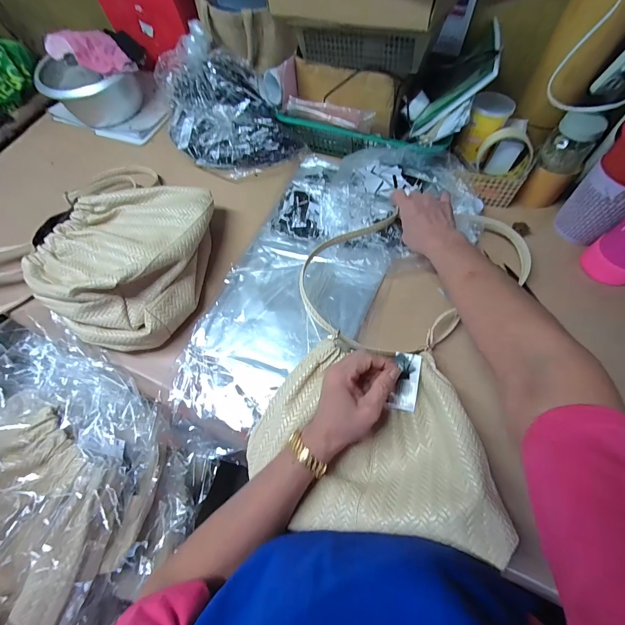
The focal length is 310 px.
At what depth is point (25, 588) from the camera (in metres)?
0.347

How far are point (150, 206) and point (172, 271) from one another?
0.556ft

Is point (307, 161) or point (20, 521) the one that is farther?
point (307, 161)

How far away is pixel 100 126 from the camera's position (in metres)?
0.770

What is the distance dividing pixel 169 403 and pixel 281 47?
0.704 meters

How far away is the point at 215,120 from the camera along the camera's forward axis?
62.4 centimetres

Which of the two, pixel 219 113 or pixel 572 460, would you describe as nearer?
pixel 572 460

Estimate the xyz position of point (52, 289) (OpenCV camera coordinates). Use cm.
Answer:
(-35.0, -3.1, 41.3)

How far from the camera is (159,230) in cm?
51.5

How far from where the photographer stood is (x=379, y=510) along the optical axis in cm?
31.6

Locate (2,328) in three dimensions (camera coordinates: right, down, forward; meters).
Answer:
(-0.424, 0.022, 0.419)

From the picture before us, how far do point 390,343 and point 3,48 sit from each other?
130.6 centimetres

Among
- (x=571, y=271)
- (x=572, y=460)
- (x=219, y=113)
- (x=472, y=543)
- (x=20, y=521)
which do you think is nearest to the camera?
(x=572, y=460)

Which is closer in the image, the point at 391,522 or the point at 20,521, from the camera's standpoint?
the point at 391,522

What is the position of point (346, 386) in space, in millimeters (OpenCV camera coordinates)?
(37, 80, 333)

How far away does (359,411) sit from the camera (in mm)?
330

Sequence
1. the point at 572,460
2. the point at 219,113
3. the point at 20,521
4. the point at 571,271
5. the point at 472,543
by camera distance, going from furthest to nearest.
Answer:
1. the point at 219,113
2. the point at 571,271
3. the point at 20,521
4. the point at 472,543
5. the point at 572,460

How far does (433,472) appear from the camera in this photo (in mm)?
335

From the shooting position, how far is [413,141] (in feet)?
1.748

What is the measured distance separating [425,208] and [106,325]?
488mm

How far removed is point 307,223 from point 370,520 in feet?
1.421

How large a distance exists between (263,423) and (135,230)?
38.6 centimetres

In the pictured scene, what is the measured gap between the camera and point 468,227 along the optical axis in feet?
1.721
